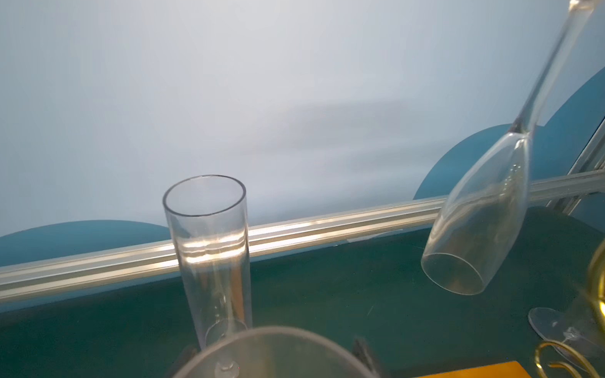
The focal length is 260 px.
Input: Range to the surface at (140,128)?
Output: Maybe 26.9 centimeters.
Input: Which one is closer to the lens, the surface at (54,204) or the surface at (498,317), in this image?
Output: The surface at (54,204) is nearer the lens.
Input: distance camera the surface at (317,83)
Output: Maybe 32.4 centimeters.
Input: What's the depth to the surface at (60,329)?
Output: Roughly 27.9 centimeters from the viewpoint.
